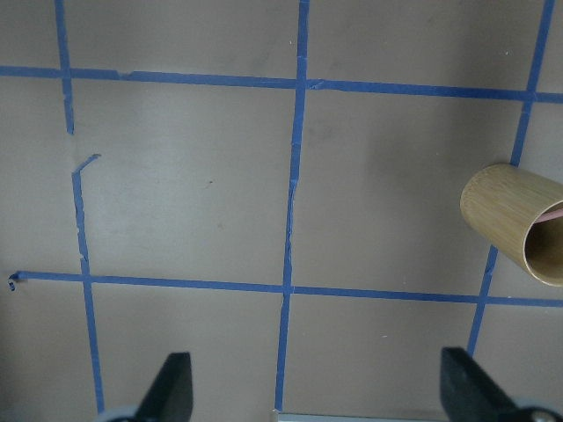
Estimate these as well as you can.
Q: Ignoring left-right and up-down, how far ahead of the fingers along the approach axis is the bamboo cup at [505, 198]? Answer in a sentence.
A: In the gripper's forward direction, the gap from the tips to the bamboo cup at [505, 198] measures 0.223 meters.
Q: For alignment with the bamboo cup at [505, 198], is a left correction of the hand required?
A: no
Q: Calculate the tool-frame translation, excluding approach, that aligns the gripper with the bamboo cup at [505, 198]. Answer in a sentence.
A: In the gripper's frame, pointing the fingers straight at the bamboo cup at [505, 198] calls for a shift of 0.192 meters to the right and 0.045 meters up.
